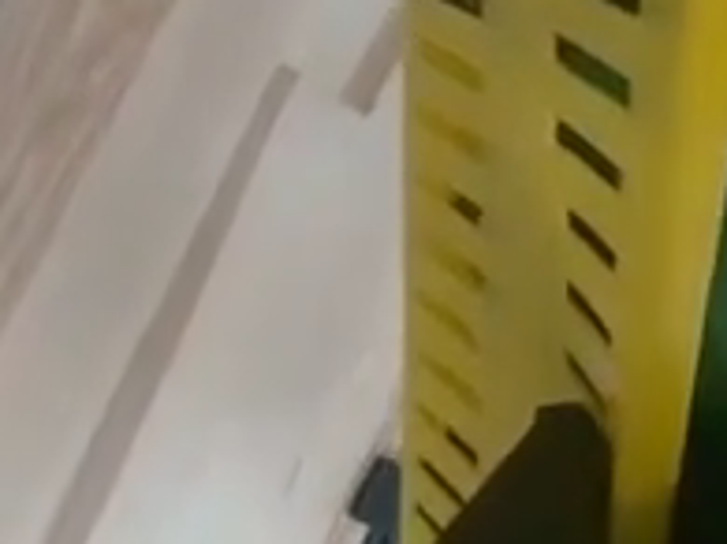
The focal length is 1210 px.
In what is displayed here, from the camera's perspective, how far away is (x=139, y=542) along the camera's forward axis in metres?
0.415

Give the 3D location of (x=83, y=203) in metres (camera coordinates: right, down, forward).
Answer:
(-0.079, -0.020, 0.361)

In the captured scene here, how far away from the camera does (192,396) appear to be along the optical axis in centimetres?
41.0

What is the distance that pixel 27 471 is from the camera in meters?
0.378

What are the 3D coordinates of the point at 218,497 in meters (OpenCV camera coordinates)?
(-0.049, 0.078, 0.432)

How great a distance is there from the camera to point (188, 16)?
364 mm

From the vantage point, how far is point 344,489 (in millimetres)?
475

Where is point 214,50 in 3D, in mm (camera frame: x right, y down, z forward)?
(-44, -68, 374)

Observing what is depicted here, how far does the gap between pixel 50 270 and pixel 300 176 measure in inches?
3.57

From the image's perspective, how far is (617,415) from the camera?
95 millimetres

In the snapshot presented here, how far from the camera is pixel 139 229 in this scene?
14.82 inches

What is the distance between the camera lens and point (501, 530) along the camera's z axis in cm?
7.8

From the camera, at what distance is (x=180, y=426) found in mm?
411

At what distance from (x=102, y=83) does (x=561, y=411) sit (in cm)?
27.5
